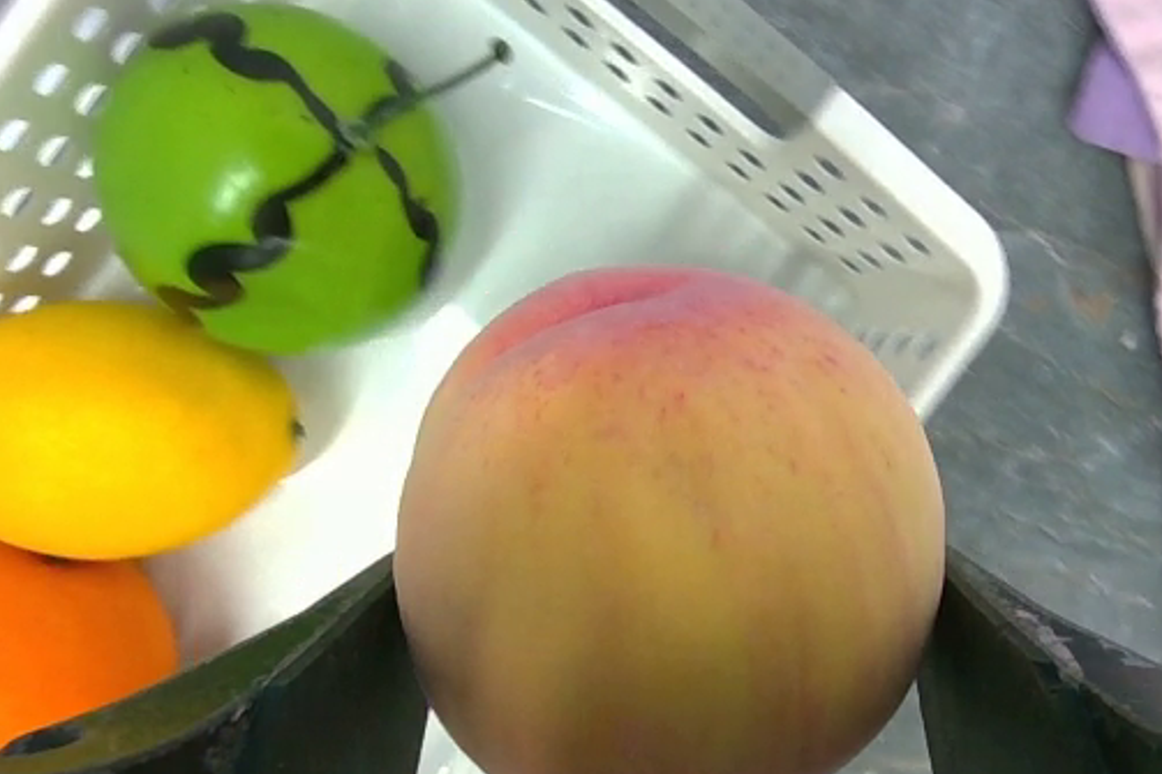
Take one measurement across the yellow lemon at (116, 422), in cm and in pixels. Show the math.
Physical span ≈ 6.4 cm
Edge pixels: (116, 301), (116, 557)
Span in pixels = 557 - 301 = 256 px
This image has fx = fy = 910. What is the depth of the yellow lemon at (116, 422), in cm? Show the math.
Distance from the camera = focal length × physical span / span in pixels = 910 × 6.4 / 256 = 22.8 cm
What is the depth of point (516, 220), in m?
0.27
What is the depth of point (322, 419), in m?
0.27
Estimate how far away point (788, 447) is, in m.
0.10
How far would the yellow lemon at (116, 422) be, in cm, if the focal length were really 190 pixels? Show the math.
Distance from the camera = focal length × physical span / span in pixels = 190 × 6.4 / 256 = 4.8 cm
